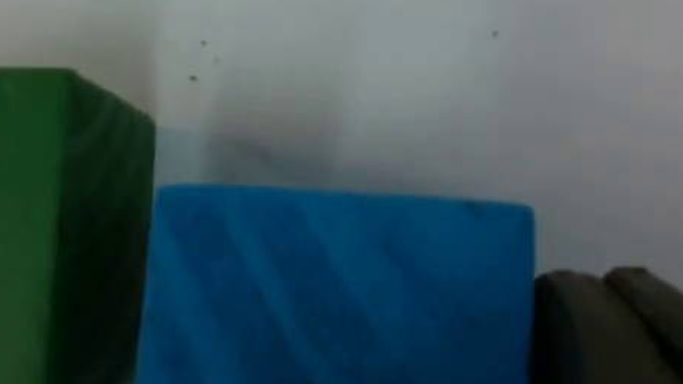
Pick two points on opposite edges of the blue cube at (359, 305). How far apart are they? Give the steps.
Actual size: about 4.8 cm
Edge pixels: (147, 305), (532, 305)
Apparent size = 532 - 147 = 385 px
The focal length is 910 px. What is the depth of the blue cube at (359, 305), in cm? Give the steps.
Distance from the camera = focal length * actual size / apparent size = 910 * 4.8 / 385 = 11.3 cm
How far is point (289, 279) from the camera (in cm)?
11.7
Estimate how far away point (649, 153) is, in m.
0.163
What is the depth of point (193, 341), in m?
0.117
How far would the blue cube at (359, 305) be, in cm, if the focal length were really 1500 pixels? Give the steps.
Distance from the camera = focal length * actual size / apparent size = 1500 * 4.8 / 385 = 18.7 cm
